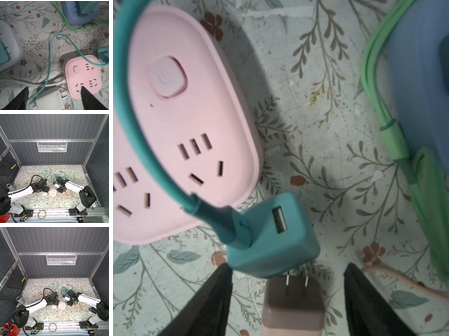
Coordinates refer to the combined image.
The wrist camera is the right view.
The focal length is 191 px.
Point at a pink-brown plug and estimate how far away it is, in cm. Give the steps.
Pixel: (291, 305)
Opposite edges: (263, 306), (324, 306)
Apparent size = 324 − 263 = 61 px
Real size ≈ 4.1 cm
Depth = focal length × real size / apparent size = 191 × 4.1 / 61 = 12.8 cm
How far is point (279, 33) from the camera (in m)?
0.11
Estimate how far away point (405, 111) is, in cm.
11.3
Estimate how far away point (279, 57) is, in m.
0.12
